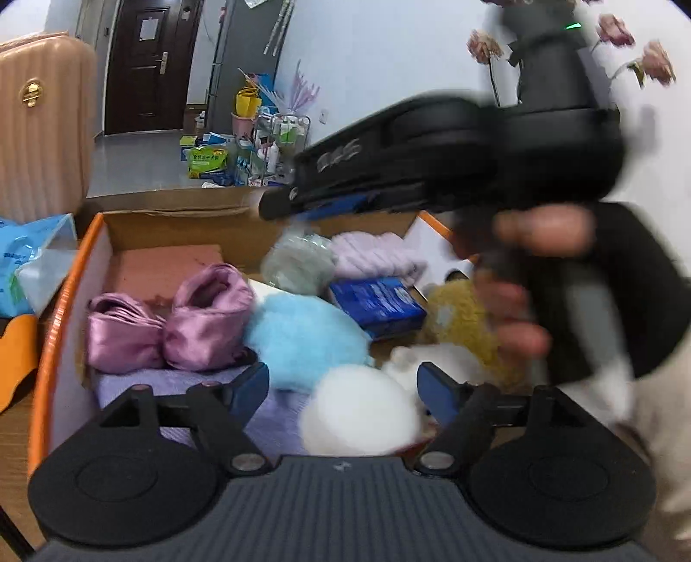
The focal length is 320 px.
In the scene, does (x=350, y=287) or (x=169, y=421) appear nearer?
(x=169, y=421)

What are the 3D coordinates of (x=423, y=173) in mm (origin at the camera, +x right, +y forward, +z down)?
(26, 100, -38)

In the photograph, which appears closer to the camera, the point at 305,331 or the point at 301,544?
the point at 301,544

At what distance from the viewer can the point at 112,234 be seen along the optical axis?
0.216 metres

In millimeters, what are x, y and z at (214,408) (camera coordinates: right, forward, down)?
(-37, 82, 34)

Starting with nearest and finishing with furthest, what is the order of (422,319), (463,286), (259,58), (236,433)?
1. (236,433)
2. (463,286)
3. (422,319)
4. (259,58)

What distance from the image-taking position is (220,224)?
0.260 metres

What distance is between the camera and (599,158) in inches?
3.07

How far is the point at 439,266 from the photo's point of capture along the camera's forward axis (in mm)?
320

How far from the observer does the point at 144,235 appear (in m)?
0.231

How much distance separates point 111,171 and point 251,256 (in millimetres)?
2953

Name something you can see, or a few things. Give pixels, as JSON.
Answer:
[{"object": "white sponge", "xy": [361, 415]}, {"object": "box", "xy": [65, 294]}]

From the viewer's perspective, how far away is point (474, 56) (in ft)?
1.450

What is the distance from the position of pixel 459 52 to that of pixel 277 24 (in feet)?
6.947

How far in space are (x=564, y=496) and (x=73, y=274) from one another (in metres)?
0.233

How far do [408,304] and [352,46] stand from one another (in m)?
1.617

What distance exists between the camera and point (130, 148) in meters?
2.732

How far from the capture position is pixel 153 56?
2773mm
